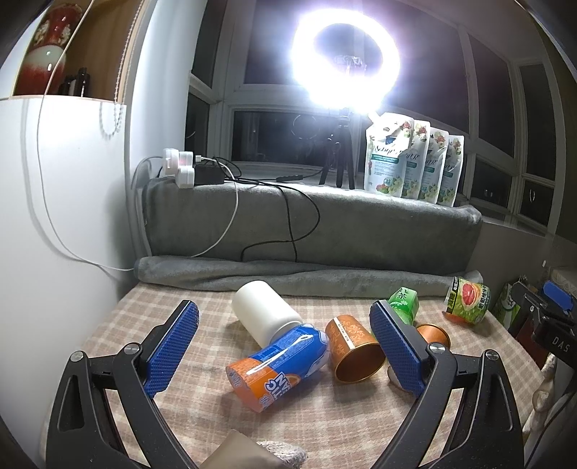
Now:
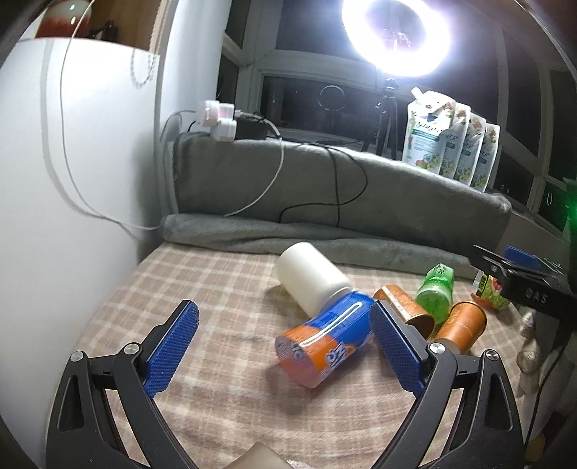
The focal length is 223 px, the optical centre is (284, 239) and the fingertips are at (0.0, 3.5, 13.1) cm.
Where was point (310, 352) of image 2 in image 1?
[248, 381]
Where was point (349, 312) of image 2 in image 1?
[290, 346]
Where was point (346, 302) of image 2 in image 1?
[290, 336]
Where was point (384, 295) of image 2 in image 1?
[335, 326]
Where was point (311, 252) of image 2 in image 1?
[263, 289]
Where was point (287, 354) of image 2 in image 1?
[240, 383]
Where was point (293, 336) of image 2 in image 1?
[235, 367]
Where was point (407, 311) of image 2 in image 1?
[352, 341]
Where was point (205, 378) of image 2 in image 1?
[169, 402]
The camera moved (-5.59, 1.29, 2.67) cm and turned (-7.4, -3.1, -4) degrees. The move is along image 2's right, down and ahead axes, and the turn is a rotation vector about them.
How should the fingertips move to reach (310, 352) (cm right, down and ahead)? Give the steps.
Same point in image 1: (248, 381)
Lens distortion: too large to triangulate
Depth ≈ 17.6 cm
Right of the camera ≈ 2.3 cm
Down from the camera ≈ 9.8 cm
Offset = (right, down, depth) - fingertips = (2.3, 9.8, 17.6) - (0.0, 3.5, 13.1) = (2.3, 6.3, 4.5) cm
Between the fingers? no
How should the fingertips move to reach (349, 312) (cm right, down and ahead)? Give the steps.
Same point in image 1: (290, 346)
Lens distortion: too large to triangulate
Depth ≈ 22.0 cm
Right of the camera ≈ 6.9 cm
Down from the camera ≈ 7.7 cm
Offset = (right, down, depth) - fingertips = (6.9, 7.7, 22.0) - (0.0, 3.5, 13.1) = (6.9, 4.2, 8.9) cm
Between the fingers? no
